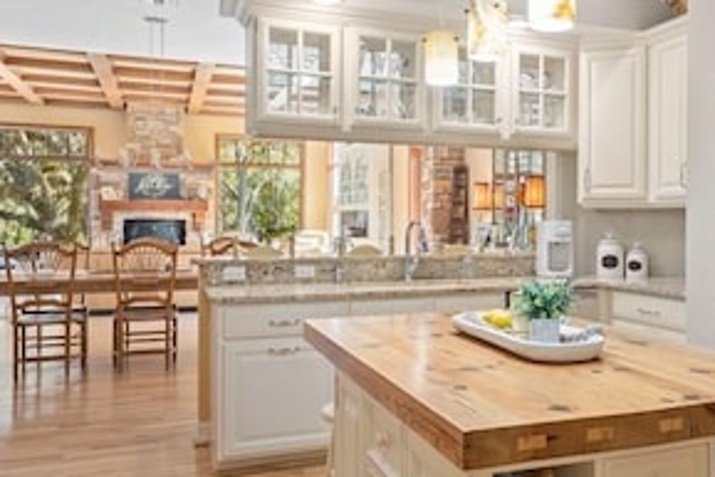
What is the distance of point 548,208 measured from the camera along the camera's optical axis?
4.98 metres

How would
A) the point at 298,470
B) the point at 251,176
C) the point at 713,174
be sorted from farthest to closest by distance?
the point at 251,176 → the point at 298,470 → the point at 713,174

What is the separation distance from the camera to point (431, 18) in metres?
4.23

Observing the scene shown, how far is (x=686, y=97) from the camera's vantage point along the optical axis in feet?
12.5

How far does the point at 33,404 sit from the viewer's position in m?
5.59

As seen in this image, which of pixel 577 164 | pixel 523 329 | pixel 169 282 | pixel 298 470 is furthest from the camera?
pixel 169 282

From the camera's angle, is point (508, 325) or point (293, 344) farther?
point (293, 344)

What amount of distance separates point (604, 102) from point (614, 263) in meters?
0.98

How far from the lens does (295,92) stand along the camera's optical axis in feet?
13.8

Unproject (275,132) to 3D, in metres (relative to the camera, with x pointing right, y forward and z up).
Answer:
(-0.40, 4.18, 0.56)

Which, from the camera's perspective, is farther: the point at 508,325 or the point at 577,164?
the point at 577,164

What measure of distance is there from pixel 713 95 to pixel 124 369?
505 centimetres

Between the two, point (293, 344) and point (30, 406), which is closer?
point (293, 344)

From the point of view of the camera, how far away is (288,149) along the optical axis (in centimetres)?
1211

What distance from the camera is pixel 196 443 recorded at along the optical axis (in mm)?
4451

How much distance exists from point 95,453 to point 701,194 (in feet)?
11.1

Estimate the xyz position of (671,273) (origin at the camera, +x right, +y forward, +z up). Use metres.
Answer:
(1.93, 4.51, -0.21)

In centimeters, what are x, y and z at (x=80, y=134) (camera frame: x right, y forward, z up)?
(-382, 1185, 149)

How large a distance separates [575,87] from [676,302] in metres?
1.58

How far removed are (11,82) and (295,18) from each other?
721cm

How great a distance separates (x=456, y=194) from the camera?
24.8 ft

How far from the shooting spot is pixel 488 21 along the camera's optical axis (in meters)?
2.29

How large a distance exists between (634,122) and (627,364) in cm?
279
